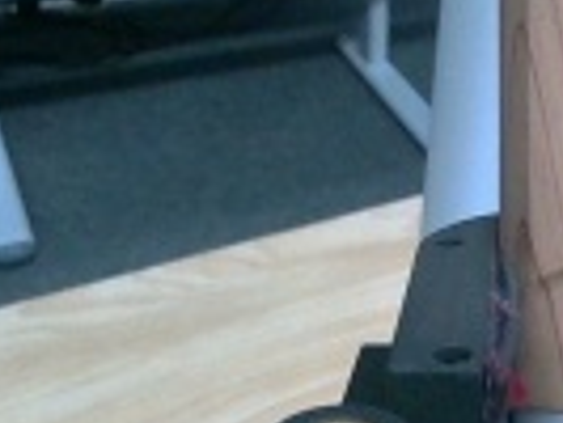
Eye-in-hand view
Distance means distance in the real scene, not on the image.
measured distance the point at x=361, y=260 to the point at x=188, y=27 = 5.5 feet.
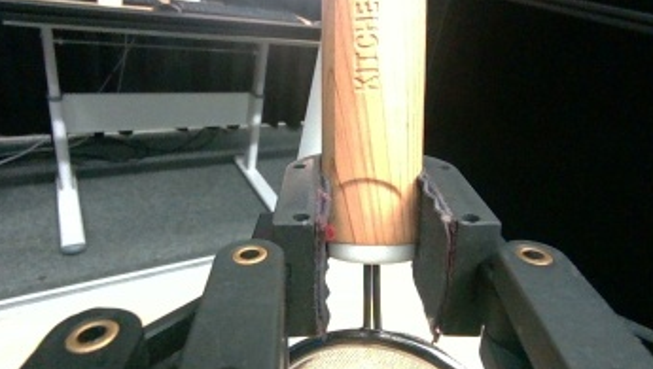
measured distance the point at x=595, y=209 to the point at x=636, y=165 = 0.5 feet.
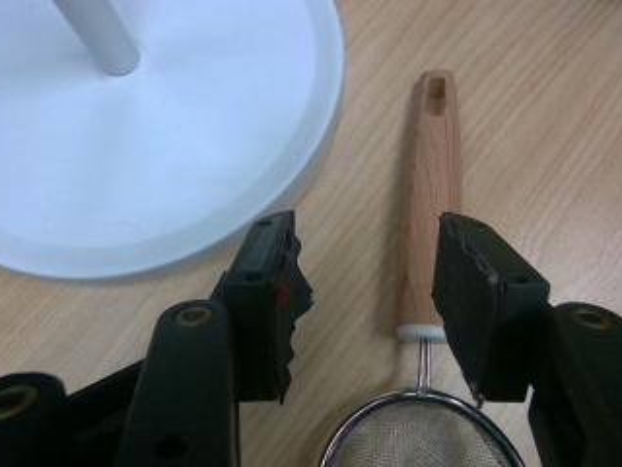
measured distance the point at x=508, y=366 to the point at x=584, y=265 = 0.4 feet.
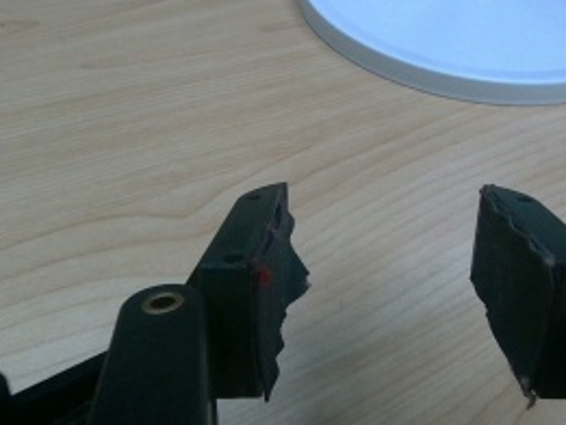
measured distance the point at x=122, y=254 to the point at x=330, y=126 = 0.3 feet.
